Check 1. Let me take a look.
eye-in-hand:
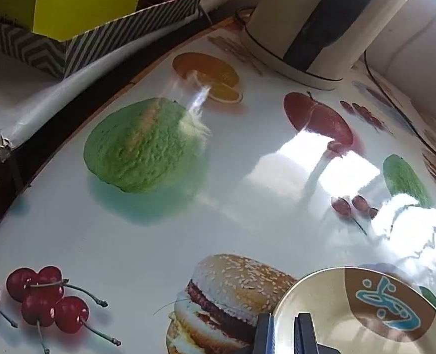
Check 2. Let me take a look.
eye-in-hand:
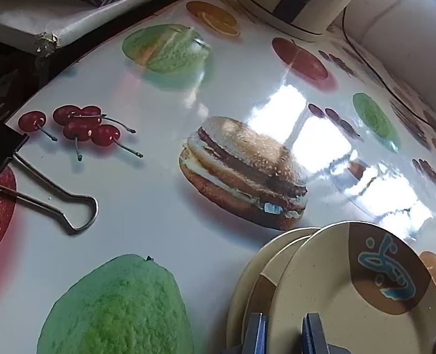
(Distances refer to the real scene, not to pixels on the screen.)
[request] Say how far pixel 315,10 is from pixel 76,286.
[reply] Approx. 41.3 cm
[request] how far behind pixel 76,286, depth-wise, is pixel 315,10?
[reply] Approx. 23.9 cm
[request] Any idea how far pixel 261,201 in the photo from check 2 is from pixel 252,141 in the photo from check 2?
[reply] Approx. 5.3 cm
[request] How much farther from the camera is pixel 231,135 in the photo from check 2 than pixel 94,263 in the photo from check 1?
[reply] 7.7 cm
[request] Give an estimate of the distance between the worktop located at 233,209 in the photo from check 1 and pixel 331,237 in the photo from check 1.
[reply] Approx. 7.6 cm
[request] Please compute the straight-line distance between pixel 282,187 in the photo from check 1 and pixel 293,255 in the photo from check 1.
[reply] Approx. 5.4 cm
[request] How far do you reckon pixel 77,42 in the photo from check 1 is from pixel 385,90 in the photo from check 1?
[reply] Approx. 47.1 cm
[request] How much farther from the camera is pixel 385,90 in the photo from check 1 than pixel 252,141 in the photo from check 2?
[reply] 23.6 cm
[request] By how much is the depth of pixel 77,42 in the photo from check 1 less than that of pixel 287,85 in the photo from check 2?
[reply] 9.0 cm
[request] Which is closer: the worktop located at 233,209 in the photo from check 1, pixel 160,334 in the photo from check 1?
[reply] Pixel 160,334 in the photo from check 1
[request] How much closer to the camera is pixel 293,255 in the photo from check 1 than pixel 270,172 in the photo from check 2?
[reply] 3.0 cm
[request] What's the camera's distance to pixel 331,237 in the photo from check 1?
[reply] Approx. 20.7 cm
